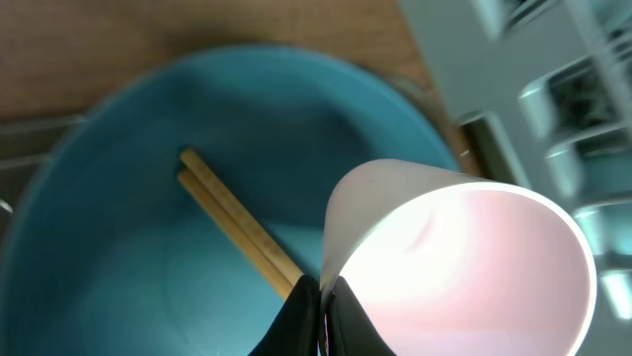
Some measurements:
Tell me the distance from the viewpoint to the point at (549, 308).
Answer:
10.4 centimetres
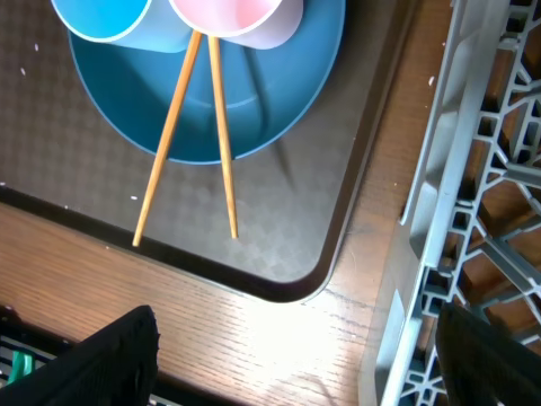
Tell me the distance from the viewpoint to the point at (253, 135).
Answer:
27.9 centimetres
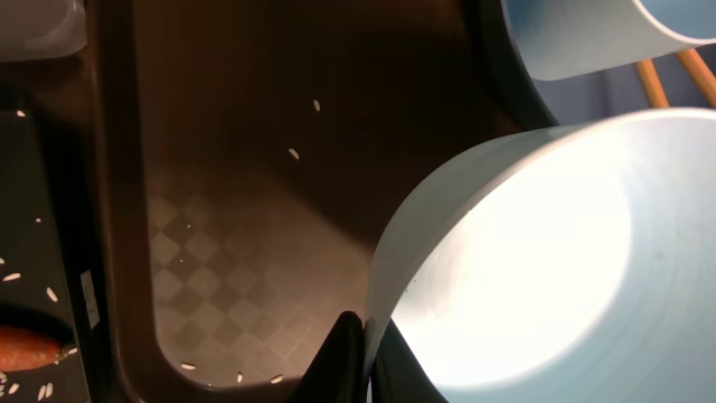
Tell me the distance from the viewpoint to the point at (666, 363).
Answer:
11.4 centimetres
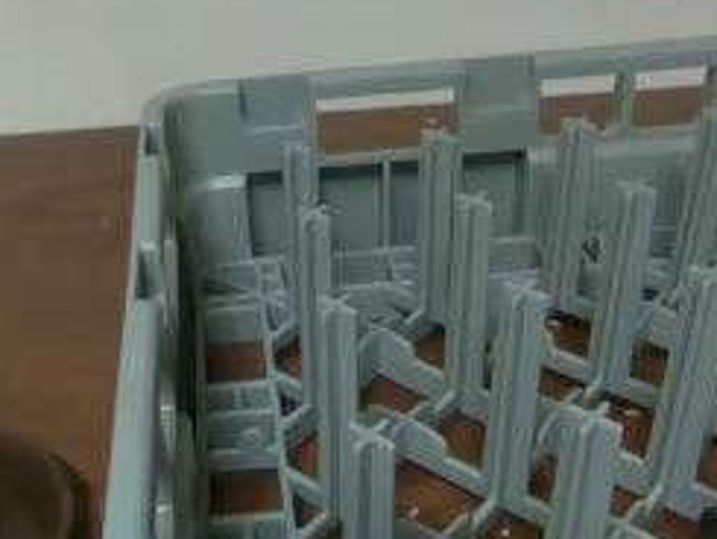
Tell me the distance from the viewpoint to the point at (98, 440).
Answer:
35.2 centimetres
